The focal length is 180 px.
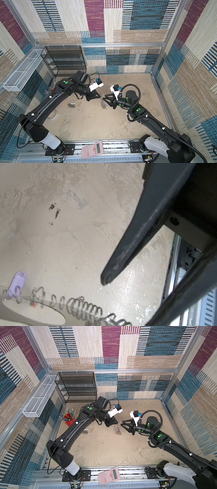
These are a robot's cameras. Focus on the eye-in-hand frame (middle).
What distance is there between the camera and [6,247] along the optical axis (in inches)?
13.30

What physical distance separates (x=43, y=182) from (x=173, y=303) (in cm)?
39.2

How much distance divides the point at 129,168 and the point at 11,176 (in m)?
0.296

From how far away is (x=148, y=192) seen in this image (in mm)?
97

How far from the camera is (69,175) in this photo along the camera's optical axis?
0.428 metres

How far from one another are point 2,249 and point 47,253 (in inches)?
3.44

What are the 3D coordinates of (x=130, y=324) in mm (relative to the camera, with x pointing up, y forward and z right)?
(-155, 383, 44)

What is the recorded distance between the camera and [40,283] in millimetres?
342

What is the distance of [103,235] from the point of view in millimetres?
416

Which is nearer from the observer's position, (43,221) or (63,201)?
(43,221)

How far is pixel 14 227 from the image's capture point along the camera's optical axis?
1.157 ft

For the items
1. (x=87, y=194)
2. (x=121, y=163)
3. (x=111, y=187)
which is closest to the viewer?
(x=87, y=194)

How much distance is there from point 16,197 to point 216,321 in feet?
1.745

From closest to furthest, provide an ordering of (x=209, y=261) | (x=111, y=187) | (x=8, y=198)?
(x=209, y=261), (x=8, y=198), (x=111, y=187)

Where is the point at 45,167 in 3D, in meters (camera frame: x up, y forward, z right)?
(0.169, 0.412, -0.151)

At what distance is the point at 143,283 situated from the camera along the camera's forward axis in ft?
1.371

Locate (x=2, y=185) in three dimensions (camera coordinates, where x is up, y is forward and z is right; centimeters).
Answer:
(12.0, 36.8, -23.0)

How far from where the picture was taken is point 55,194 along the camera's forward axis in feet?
1.318

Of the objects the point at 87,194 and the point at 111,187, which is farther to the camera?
the point at 111,187

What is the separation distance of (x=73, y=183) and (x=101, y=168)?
86 mm

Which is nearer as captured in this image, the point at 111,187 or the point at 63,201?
the point at 63,201

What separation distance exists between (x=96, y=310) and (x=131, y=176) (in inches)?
13.00

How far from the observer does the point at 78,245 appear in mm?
388
